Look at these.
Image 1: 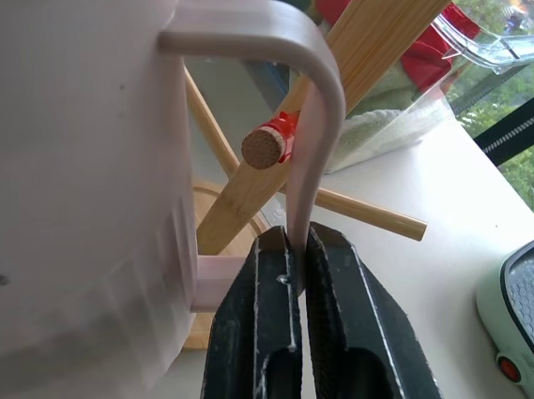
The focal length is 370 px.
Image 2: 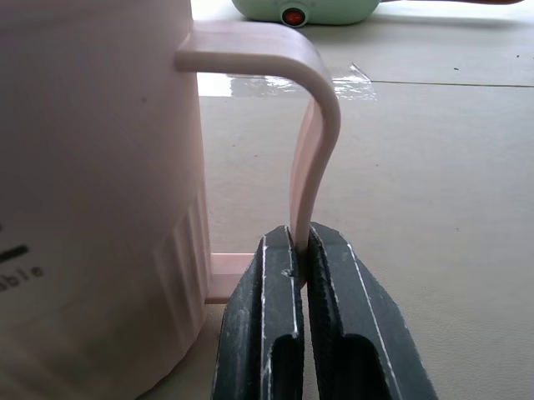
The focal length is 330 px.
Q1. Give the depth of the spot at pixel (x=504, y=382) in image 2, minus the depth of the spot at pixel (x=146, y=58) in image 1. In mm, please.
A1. 37 mm

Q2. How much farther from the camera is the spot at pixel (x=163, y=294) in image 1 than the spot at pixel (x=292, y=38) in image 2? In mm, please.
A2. 28 mm

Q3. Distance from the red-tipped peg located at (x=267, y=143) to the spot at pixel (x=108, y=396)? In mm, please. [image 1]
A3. 84 mm

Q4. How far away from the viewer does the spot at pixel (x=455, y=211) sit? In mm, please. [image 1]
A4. 428 mm

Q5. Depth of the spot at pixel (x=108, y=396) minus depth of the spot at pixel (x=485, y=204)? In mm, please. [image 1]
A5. -361 mm

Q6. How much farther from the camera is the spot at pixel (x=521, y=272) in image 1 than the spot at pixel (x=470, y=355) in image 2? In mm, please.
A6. 243 mm

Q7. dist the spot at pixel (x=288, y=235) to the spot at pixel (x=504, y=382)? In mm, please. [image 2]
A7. 81 mm

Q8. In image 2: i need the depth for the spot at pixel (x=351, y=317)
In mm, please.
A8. 62 mm

